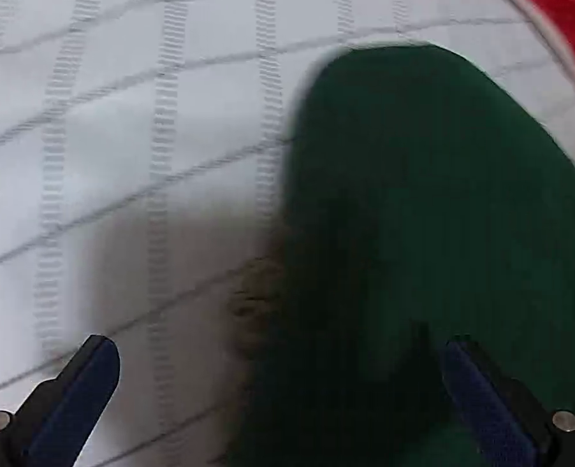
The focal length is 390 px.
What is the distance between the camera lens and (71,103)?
0.171m

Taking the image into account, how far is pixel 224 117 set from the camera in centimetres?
20.0

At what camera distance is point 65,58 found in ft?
0.564

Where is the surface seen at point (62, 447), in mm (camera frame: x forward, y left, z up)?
(67, 50, -49)

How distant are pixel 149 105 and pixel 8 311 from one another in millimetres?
127

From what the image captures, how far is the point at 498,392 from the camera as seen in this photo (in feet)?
0.256

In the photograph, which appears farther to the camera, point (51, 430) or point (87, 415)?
point (87, 415)

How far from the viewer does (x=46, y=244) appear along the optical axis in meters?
0.156

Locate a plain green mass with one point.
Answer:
(436,236)

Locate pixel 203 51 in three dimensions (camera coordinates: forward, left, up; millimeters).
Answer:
(203, 48, 105)

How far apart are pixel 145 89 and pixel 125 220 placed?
0.238ft

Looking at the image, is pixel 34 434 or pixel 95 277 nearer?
pixel 34 434

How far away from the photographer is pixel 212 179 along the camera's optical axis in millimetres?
190

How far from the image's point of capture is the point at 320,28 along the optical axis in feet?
0.772

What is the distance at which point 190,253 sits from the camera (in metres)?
0.179

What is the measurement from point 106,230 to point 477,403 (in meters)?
0.164

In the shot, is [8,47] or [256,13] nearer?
[8,47]

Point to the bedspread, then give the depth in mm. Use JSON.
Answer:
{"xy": [54, 140], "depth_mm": 165}

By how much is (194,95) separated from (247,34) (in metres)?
0.058
